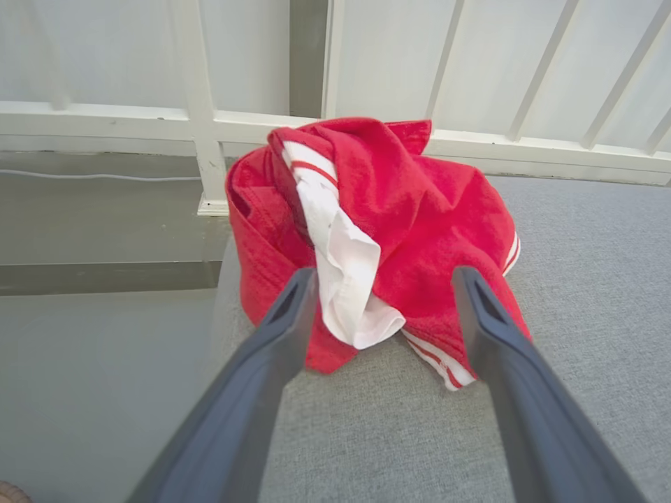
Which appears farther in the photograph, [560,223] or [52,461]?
[52,461]

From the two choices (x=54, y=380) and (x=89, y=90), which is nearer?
(x=54, y=380)

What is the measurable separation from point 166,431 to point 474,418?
45.4 cm

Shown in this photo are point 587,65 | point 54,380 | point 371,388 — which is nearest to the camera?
point 371,388

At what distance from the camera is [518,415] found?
62 mm

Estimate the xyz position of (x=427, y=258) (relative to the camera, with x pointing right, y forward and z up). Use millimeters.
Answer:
(55, 200, -5)

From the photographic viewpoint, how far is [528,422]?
2.36 inches

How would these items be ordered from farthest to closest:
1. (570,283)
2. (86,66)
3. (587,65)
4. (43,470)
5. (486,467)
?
(86,66) > (587,65) > (43,470) > (570,283) > (486,467)

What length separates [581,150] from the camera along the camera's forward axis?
66.5 centimetres

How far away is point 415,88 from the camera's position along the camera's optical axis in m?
0.82

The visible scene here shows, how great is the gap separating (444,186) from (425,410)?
136 millimetres

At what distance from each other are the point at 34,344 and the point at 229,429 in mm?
664

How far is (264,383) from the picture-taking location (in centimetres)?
7.4

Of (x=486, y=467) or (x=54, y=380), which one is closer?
(x=486, y=467)

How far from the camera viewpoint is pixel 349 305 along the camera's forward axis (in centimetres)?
17.6

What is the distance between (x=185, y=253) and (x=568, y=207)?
22.49 inches

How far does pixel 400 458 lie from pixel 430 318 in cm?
7.2

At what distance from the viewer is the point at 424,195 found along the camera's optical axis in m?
0.20

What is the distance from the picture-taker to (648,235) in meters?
0.30

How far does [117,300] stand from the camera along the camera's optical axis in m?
0.62

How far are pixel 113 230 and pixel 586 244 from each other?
0.71m

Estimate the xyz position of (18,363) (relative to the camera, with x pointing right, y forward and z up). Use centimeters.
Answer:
(-46.1, 52.7, -16.4)

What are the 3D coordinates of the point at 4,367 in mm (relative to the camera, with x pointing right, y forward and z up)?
(-478, 522, -167)
